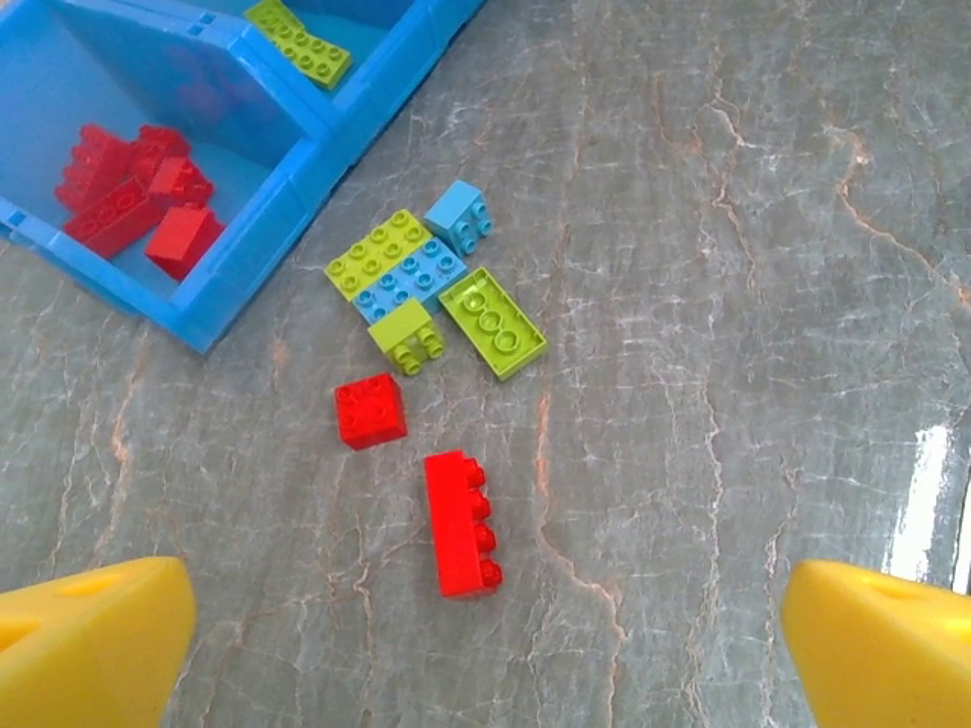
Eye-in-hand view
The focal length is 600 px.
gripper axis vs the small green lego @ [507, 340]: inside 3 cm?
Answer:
No
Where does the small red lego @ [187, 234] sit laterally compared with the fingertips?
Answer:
Left: 19.2 cm
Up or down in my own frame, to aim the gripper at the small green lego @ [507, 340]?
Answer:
Down
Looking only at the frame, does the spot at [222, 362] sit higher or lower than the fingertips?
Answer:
Higher
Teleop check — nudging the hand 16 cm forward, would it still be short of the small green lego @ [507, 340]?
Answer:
Yes
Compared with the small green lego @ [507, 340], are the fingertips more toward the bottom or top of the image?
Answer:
Bottom
